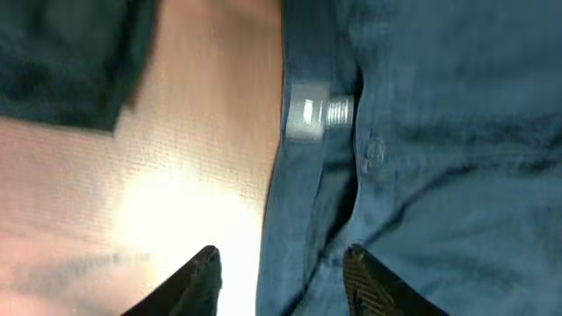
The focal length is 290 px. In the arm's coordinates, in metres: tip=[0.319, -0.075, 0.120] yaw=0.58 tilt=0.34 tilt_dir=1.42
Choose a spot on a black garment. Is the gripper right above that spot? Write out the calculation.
Black garment: pixel (75, 43)
Where the gripper would land: (242, 167)
Error right in the picture ≈ -0.086 m
Error up in the picture ≈ 0.079 m
Picture right, in the arm's axes = (cos(yaw), sin(yaw)) = (cos(0.58), sin(0.58)) = (0.836, 0.548)
Picture up, in the arm's axes = (-sin(yaw), cos(yaw)) = (-0.548, 0.836)
Move = error right × picture right + error up × picture up = -0.086 × (0.836, 0.548) + 0.079 × (-0.548, 0.836) = (-0.115, 0.019) m
Goal = tip + move = (0.319, -0.075) + (-0.115, 0.019) = (0.204, -0.056) m
Distance to move = √((-0.115)² + 0.019²) = 0.117 m
Lined up (within 0.02 m)? 0.117 ≥ 0.02, so no
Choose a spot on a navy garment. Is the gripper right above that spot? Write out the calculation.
Navy garment: pixel (426, 183)
Where the gripper would land: (242, 167)
Error right in the picture ≈ 0.150 m
Error up in the picture ≈ -0.016 m
Picture right, in the arm's axes = (cos(yaw), sin(yaw)) = (cos(0.58), sin(0.58)) = (0.836, 0.548)
Picture up, in the arm's axes = (-sin(yaw), cos(yaw)) = (-0.548, 0.836)
Move = error right × picture right + error up × picture up = 0.150 × (0.836, 0.548) + (-0.016) × (-0.548, 0.836) = (0.134, 0.069) m
Goal = tip + move = (0.319, -0.075) + (0.134, 0.069) = (0.453, -0.006) m
Distance to move = √(0.134² + 0.069²) = 0.151 m
Lined up (within 0.02 m)? 0.151 ≥ 0.02, so no
